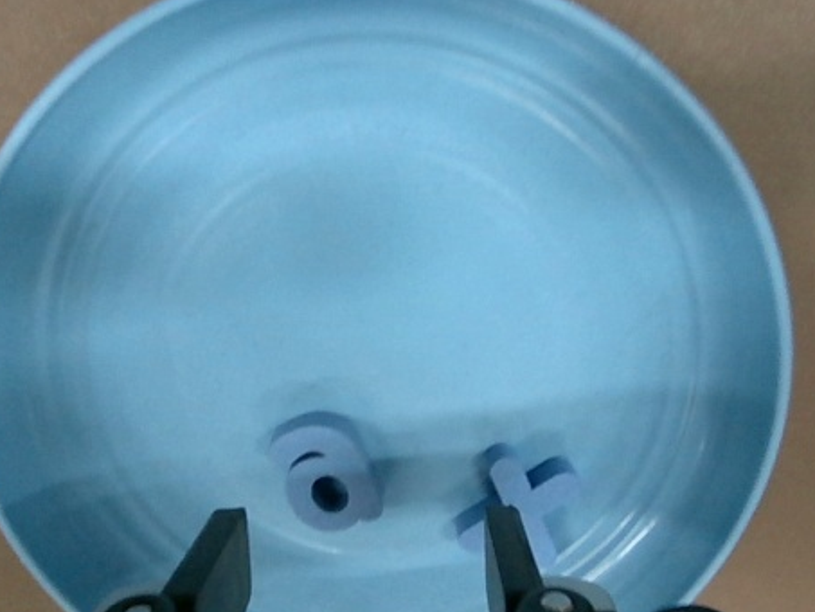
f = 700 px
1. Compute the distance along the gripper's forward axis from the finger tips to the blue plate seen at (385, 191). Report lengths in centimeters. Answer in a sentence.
Ignoring sideways offset, the blue plate seen at (385, 191) is ahead of the fingertips along the gripper's axis by 1.7 cm.
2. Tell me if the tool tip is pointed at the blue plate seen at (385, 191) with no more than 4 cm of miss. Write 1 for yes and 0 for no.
0
